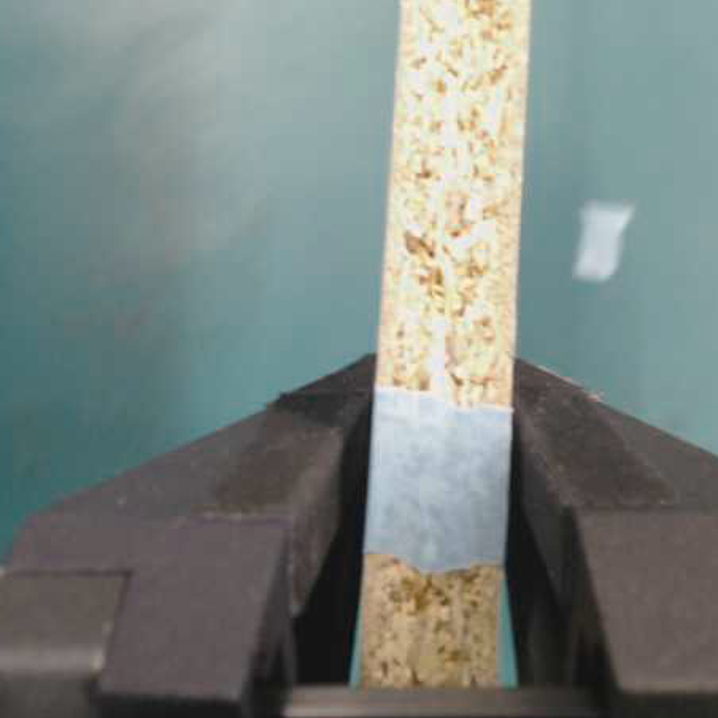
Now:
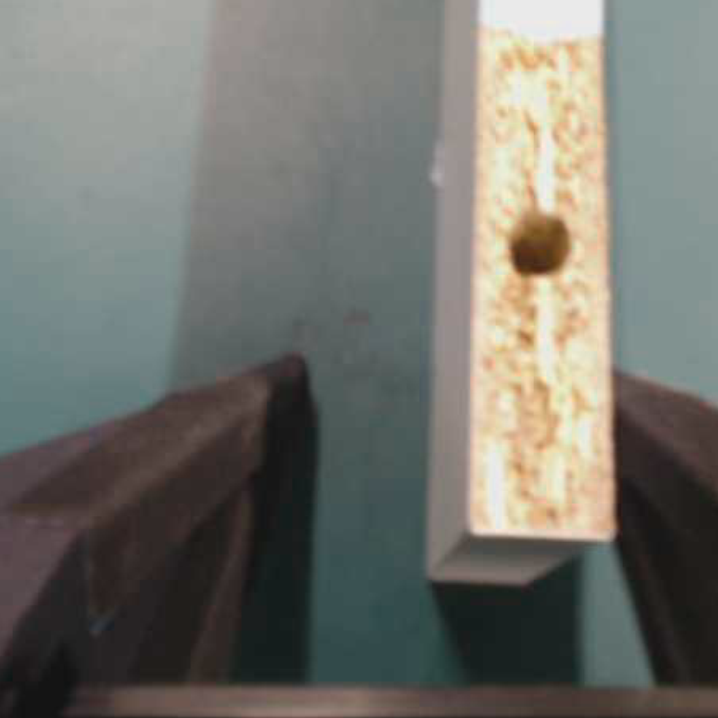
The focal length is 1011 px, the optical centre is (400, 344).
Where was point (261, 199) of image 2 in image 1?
hidden
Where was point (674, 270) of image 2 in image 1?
out of view
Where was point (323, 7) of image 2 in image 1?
hidden
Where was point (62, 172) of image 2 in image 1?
[313, 277]
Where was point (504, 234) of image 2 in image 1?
moved
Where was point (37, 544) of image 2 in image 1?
on the gripper
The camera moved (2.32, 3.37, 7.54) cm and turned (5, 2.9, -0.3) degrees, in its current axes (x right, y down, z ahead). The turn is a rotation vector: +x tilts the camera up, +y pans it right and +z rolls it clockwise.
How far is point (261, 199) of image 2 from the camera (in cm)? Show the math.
Same point in image 1: hidden, so can't triangulate
Depth by eye ≈ 17.1 cm
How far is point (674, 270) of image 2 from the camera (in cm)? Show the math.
Same point in image 1: out of view, so can't triangulate
Depth by eye ≈ 17.5 cm
